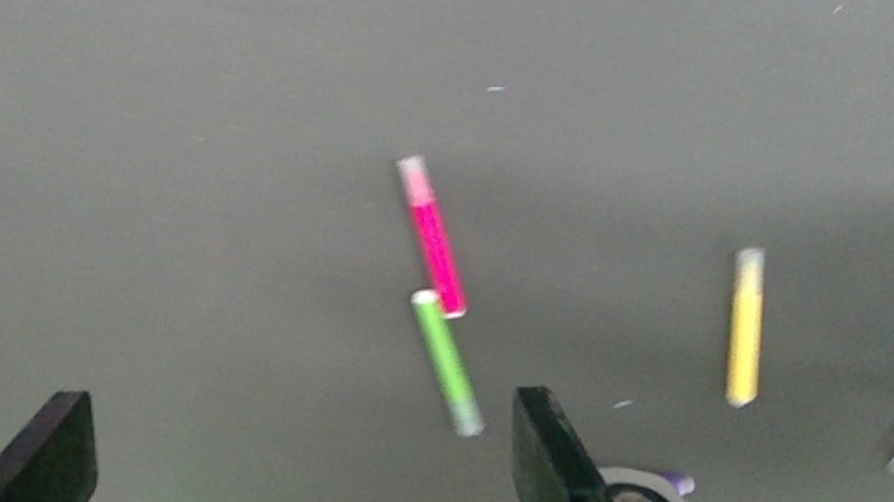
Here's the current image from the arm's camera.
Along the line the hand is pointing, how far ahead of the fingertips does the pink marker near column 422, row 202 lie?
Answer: Estimated 37.1 centimeters.
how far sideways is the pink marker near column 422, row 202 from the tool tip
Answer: 6.2 centimeters right, approximately.
